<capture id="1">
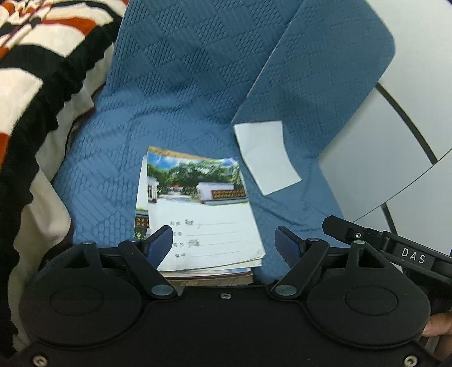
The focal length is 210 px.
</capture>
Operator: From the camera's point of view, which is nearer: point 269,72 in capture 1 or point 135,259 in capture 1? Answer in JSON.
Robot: {"answer": "point 135,259 in capture 1"}
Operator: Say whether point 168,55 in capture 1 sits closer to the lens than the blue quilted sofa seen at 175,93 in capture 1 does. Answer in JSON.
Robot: {"answer": true}
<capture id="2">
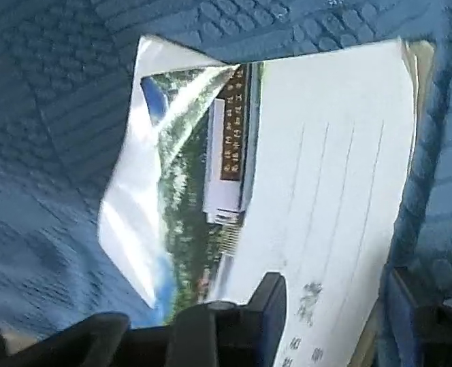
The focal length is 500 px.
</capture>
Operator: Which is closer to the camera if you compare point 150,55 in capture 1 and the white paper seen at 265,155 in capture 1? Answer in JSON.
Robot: {"answer": "point 150,55 in capture 1"}
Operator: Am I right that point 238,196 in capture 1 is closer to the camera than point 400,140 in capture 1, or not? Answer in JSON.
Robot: {"answer": true}
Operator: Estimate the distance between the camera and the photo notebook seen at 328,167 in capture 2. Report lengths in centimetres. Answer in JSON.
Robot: {"answer_cm": 20.2}
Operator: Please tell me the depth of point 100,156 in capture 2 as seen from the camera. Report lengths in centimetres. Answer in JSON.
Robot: {"answer_cm": 33.0}
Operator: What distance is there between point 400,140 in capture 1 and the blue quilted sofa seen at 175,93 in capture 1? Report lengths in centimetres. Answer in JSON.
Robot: {"answer_cm": 71.2}
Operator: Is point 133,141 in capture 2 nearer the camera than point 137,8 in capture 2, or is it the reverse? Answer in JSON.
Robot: {"answer": "point 137,8 in capture 2"}
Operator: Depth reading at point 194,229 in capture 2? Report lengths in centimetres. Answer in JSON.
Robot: {"answer_cm": 28.0}
